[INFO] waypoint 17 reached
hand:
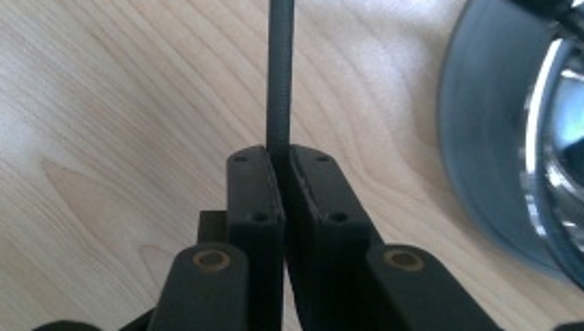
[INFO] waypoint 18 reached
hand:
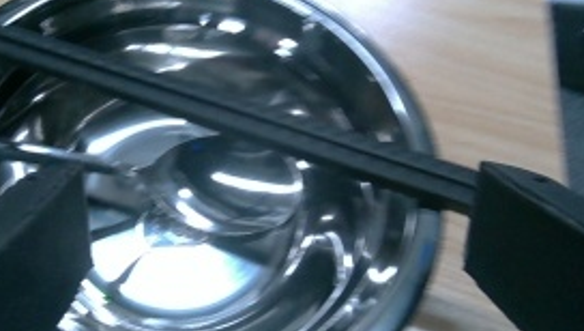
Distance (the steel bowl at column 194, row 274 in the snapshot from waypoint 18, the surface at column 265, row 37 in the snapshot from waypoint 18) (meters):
0.082
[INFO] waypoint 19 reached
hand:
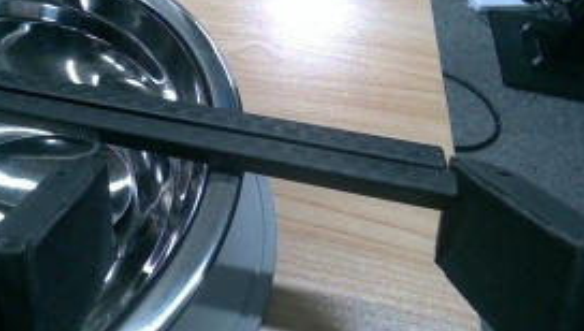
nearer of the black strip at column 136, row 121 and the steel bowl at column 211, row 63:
black strip
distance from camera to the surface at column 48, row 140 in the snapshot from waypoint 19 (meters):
0.116
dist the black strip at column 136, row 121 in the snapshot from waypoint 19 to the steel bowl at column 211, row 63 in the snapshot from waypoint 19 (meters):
0.034
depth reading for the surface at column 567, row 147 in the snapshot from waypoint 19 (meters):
1.124
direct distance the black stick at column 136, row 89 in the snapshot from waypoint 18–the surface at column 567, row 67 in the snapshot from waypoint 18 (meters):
1.332
